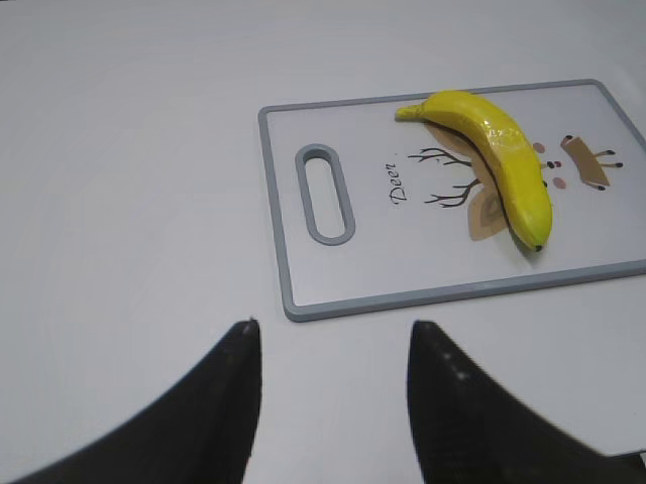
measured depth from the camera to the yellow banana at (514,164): 0.41 meters
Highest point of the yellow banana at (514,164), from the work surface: 0.04 meters
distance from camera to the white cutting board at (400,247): 0.40 meters
